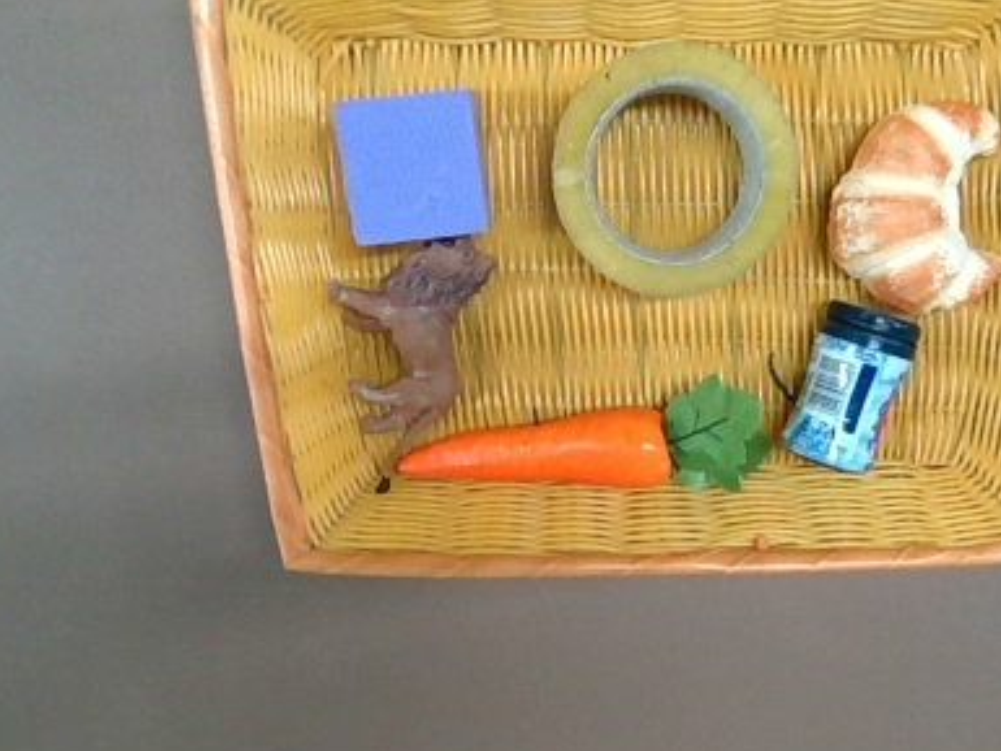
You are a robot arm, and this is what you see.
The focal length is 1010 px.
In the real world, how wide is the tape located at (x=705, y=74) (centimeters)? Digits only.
11.3
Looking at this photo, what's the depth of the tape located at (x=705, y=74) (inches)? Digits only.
18.1
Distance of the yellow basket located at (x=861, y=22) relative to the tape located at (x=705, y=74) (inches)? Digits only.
3.1
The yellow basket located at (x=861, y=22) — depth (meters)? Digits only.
0.465
